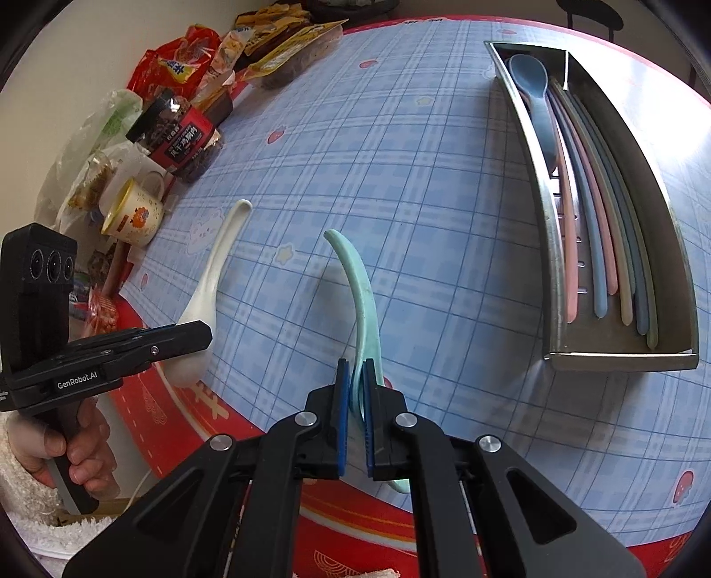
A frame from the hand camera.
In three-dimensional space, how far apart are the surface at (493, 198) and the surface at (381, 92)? 0.182 m
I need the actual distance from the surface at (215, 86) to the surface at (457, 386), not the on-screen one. 0.767 m
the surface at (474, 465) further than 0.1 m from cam Nope
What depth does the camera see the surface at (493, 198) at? 0.152 m
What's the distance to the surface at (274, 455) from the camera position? 0.064 m
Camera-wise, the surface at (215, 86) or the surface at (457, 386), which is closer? The surface at (457, 386)
